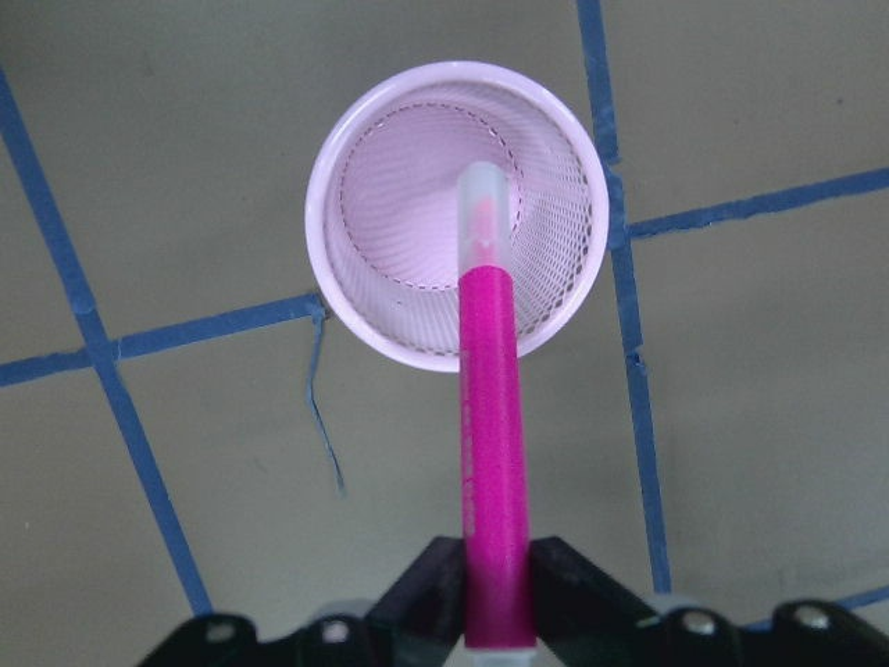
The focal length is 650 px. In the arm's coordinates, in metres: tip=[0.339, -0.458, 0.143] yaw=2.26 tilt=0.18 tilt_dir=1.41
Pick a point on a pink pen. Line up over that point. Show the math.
Pink pen: at (502, 638)
Going straight down, the gripper lands at: (433, 377)
Error right in the picture: about -0.003 m
Error up in the picture: about -0.003 m
Picture right, in the arm's axes = (cos(yaw), sin(yaw)) = (cos(2.26), sin(2.26)) = (-0.636, 0.772)
Picture up, in the arm's axes = (-sin(yaw), cos(yaw)) = (-0.772, -0.636)
Move = error right * picture right + error up * picture up = -0.003 * (-0.636, 0.772) + (-0.003) * (-0.772, -0.636) = (0.004, 0.000) m
Target = tip + move = (0.339, -0.458) + (0.004, 0.000) = (0.343, -0.458) m
Length of the move = sqrt(0.004^2 + 0.000^2) = 0.004 m
Lined up before moving (within 0.02 m)? 0.004 < 0.02, so yes
